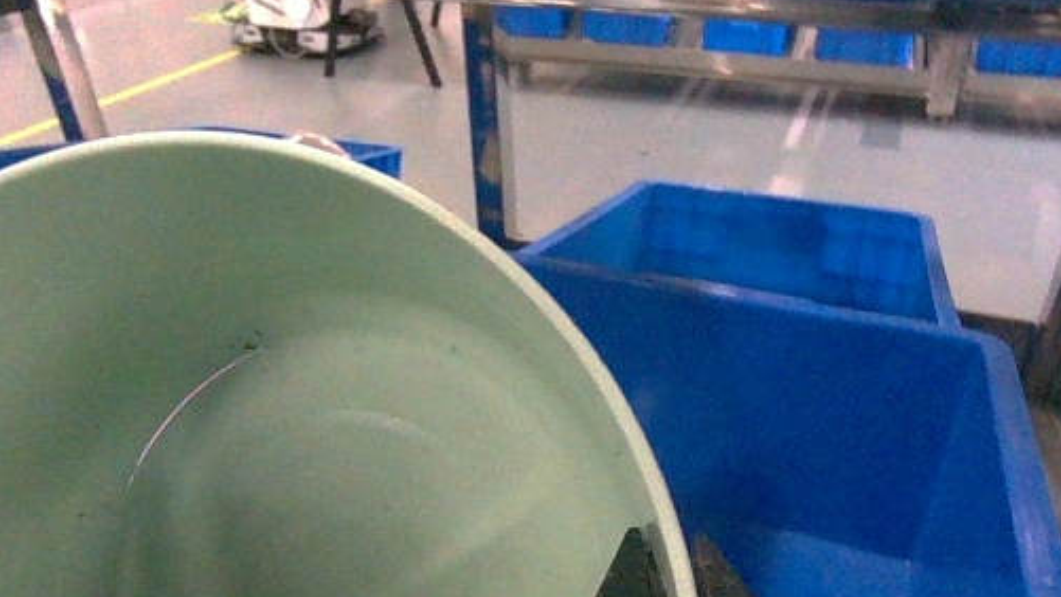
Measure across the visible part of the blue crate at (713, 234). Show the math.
True size ≈ 32.3 cm
Opposite edges: (586, 214), (943, 272)
Apparent size = √((943 − 586)² + (272 − 214)²) = 362 px
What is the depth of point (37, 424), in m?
0.127
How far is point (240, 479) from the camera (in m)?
0.136
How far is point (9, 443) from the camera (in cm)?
12.5
